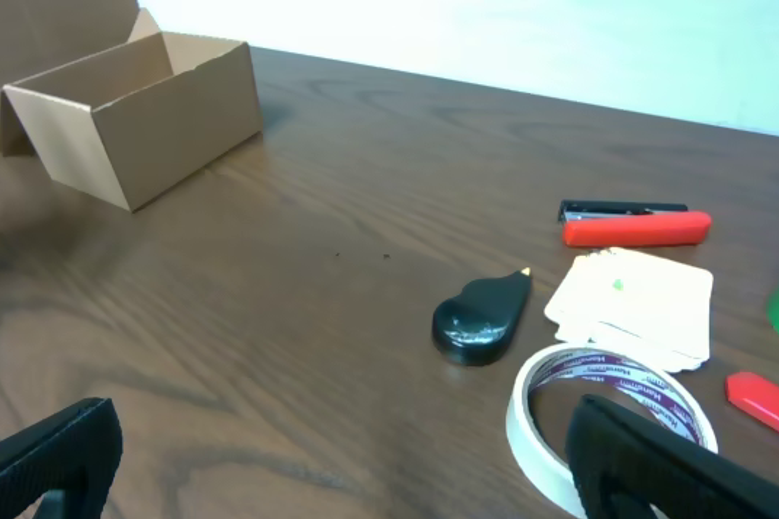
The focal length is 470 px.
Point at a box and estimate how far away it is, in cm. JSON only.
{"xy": [138, 111], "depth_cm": 40.2}
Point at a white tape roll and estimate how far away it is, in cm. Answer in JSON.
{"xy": [611, 365], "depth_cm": 26.0}
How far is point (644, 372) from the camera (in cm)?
25.0
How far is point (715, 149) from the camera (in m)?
0.459
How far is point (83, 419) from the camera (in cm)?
8.5
